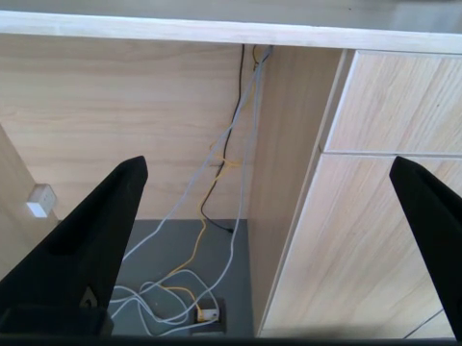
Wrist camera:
How wide is the small white box where the fingers would close on it in centimeters? Leave out the unit.
9
What distance separates the small white box from the camera in centimeters? Leave out the unit.
108
